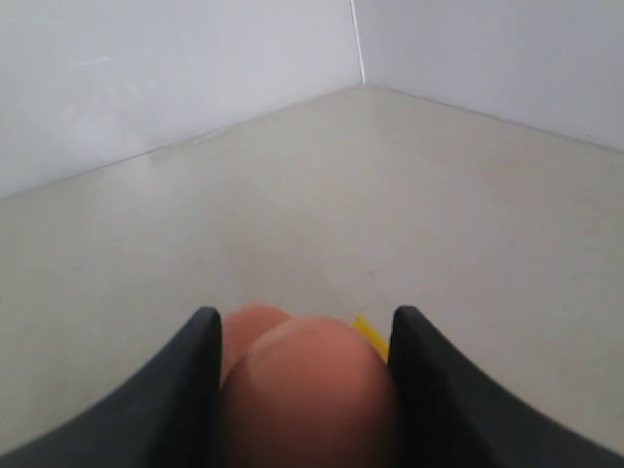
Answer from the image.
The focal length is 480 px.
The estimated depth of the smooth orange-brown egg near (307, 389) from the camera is 8.6 centimetres.
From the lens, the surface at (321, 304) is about 29.6 centimetres away.
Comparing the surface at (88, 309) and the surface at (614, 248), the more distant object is the surface at (88, 309).
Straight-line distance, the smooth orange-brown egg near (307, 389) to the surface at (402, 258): 24.2 centimetres.
